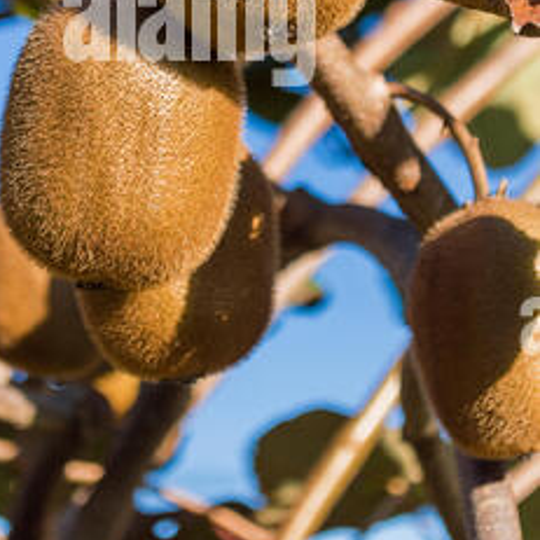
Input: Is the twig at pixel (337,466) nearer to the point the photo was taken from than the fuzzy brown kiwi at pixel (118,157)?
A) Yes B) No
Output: B
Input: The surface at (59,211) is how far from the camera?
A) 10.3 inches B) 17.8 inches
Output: B
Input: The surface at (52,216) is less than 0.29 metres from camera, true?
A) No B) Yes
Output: A
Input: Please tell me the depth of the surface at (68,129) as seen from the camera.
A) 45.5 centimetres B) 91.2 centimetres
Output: A
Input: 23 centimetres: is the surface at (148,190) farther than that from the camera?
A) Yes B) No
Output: A
